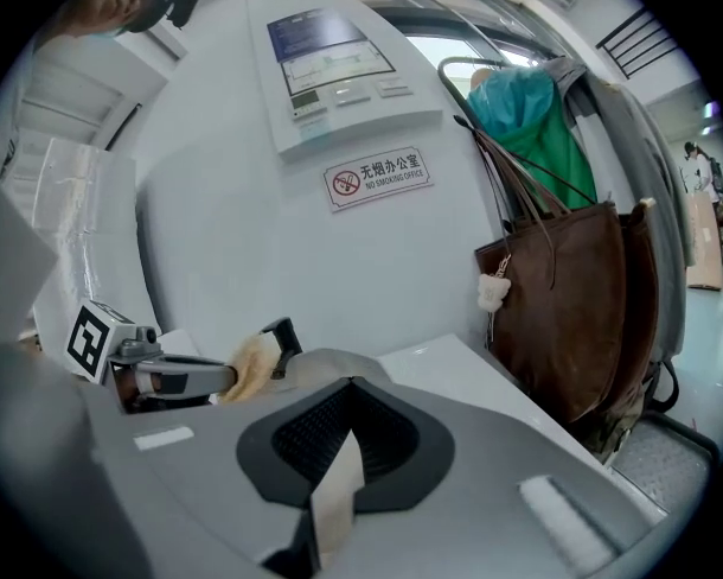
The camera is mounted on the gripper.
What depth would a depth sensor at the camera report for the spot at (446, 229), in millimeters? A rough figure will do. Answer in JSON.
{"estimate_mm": 398}
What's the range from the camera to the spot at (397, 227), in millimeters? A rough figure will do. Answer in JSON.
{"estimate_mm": 401}
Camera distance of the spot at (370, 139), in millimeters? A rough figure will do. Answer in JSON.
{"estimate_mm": 376}
